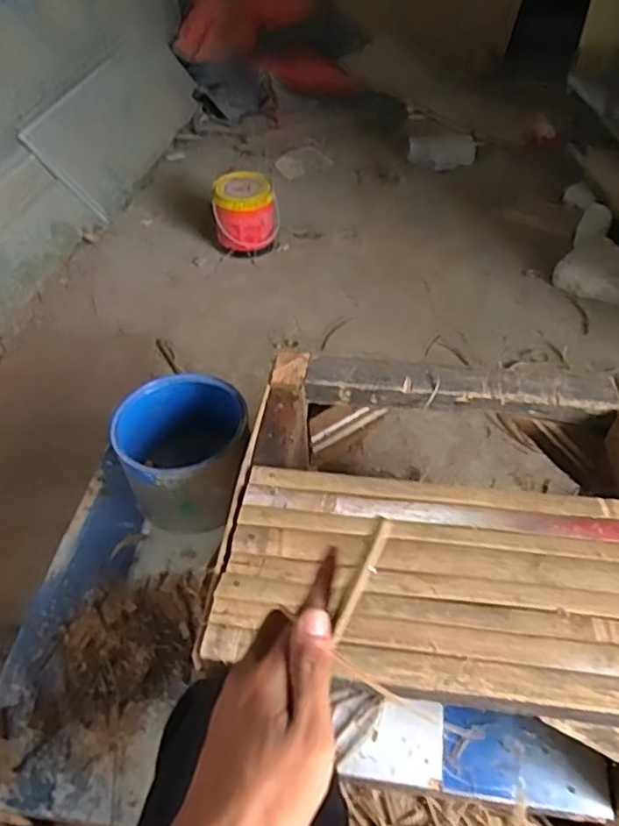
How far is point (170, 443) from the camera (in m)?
0.67
